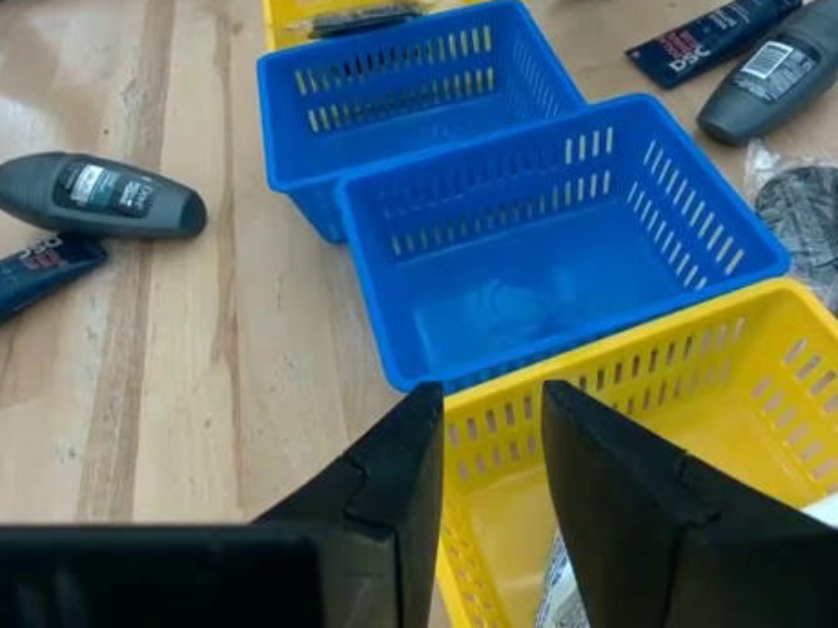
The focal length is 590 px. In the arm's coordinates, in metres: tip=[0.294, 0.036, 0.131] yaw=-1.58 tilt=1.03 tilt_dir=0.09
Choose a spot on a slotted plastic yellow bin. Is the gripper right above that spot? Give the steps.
Slotted plastic yellow bin: at (704, 426)
Going straight down, the gripper lands at: (517, 578)
Gap right in the picture: about 0.079 m
Gap up in the picture: about 0.055 m
Picture right, in the arm's axes = (cos(yaw), sin(yaw)) = (cos(-1.58), sin(-1.58)) = (-0.009, -1.000)
Picture up, in the arm's axes = (-sin(yaw), cos(yaw)) = (1.000, -0.009)
Move = gap right * picture right + gap up * picture up = 0.079 * (-0.009, -1.000) + 0.055 * (1.000, -0.009) = (0.054, -0.079) m
New position = tip + move = (0.294, 0.036) + (0.054, -0.079) = (0.348, -0.043) m
Distance to move = sqrt(0.054^2 + (-0.079)^2) = 0.096 m
Lined up (within 0.02 m)? 0.096 >= 0.02, so no
